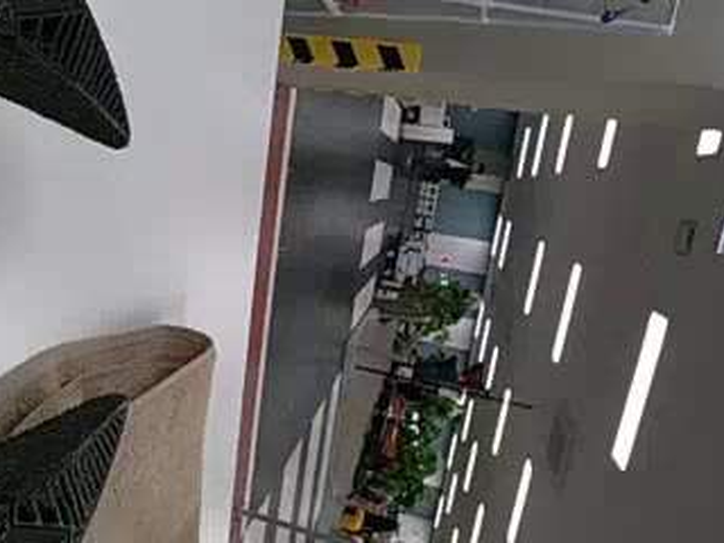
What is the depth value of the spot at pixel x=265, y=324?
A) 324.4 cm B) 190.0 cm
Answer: A)
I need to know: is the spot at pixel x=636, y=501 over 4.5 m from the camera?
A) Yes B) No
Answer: B)
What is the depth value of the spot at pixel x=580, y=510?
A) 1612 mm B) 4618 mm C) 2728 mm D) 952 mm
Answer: B)
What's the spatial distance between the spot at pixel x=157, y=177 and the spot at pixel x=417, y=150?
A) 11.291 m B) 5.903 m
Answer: A)
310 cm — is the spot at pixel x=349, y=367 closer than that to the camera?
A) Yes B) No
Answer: B)
